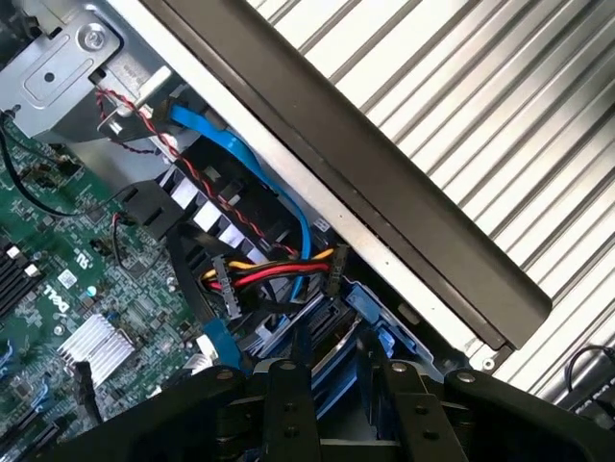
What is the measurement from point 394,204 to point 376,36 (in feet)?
0.796

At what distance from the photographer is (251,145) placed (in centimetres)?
16.8

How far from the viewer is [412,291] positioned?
0.164 m

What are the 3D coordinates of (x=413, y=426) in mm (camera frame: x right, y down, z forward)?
(22, 40, 78)

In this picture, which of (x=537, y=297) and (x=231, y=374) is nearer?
(x=231, y=374)

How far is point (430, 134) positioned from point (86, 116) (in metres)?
0.276

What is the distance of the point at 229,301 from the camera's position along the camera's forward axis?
141mm

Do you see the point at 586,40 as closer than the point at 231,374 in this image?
No

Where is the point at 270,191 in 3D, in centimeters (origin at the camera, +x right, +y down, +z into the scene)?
(-2.3, -2.7, 23.5)

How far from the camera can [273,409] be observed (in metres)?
0.085

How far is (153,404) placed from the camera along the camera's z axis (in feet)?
0.287

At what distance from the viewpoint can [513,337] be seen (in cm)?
16.1

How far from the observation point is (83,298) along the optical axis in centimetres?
31.4

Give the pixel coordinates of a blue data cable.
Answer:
(232, 144)

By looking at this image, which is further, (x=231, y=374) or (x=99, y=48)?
(x=99, y=48)

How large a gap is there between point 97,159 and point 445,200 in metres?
0.296

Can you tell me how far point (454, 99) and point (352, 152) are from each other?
222 millimetres

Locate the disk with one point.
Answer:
(338, 361)

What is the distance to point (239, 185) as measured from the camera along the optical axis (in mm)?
226
